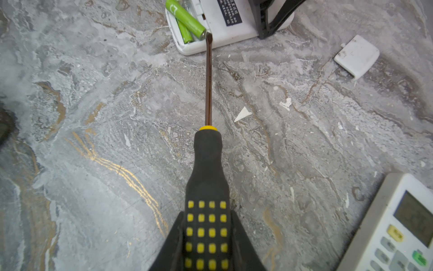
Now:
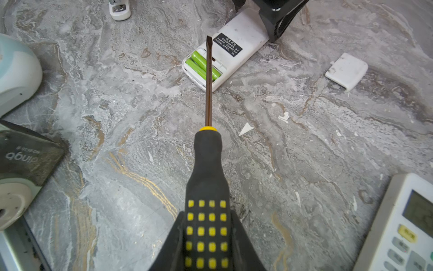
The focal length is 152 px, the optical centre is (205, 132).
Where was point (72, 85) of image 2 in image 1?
[17, 37]
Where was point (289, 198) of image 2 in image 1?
[283, 193]
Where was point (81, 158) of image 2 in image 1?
[34, 138]
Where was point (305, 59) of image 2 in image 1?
[314, 37]
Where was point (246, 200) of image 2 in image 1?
[238, 195]
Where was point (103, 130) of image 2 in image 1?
[64, 103]
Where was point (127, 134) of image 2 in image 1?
[97, 110]
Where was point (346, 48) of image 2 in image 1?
[359, 29]
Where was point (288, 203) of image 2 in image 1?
[282, 198]
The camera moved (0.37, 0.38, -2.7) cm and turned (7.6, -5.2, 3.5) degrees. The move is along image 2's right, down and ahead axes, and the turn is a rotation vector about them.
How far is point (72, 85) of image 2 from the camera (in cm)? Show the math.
Match in image 1: (17, 37)
Lens distortion: small, but non-square pixels can throw off triangulation
Estimated depth ≈ 19.9 cm
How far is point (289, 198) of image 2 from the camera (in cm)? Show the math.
Match in image 1: (283, 193)
Lens distortion: small
Without the rotation = (283, 193) rotated by (-7.6, 5.2, -3.5) degrees = (312, 216)
Shift in x = 312 − 289 = 23 px
Pixels from centre = 312 − 205 = 107 px
Depth = (focal length × move right − pixels from centre × move ahead) ÷ shift = (152 × 0.37 − 107 × (-2.7)) ÷ 23 = (56.24 − (-288.9)) ÷ 23 = 345.14 ÷ 23 = 15.0 cm
